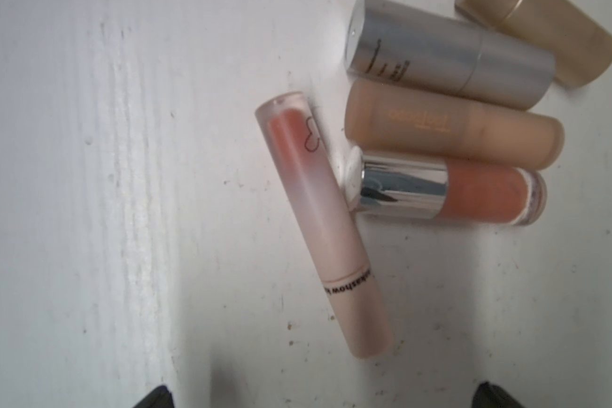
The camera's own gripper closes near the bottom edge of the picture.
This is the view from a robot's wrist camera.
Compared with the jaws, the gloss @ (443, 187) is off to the right.
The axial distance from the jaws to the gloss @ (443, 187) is 1.7 in.
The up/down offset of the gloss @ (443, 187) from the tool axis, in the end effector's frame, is 1.9 in up.
